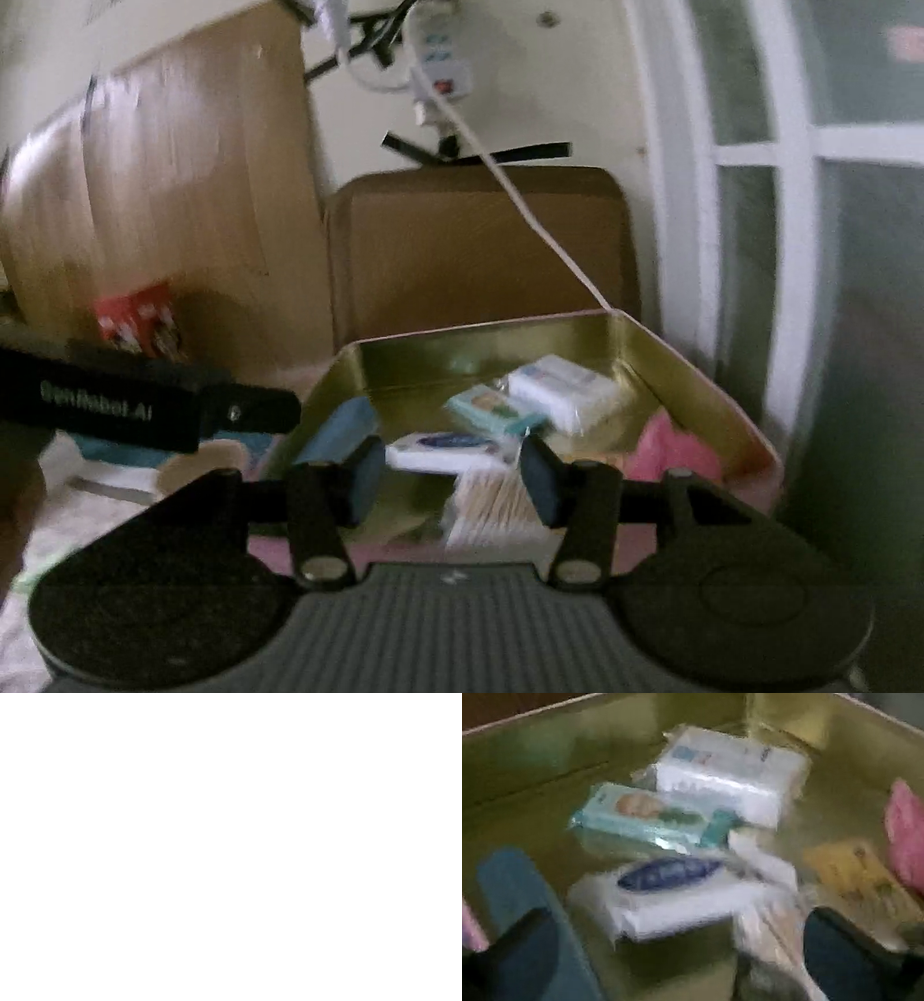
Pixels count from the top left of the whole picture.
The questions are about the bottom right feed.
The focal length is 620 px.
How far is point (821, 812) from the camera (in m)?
0.42
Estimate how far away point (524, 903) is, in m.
0.27
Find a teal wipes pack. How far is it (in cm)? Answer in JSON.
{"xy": [651, 816], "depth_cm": 40.3}
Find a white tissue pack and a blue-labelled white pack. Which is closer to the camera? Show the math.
White tissue pack: pixel (730, 771), depth: about 42.1 cm
Blue-labelled white pack: pixel (667, 891), depth: about 31.8 cm
Comparison: 31.8 < 42.1
Answer: blue-labelled white pack
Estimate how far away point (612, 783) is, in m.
0.44
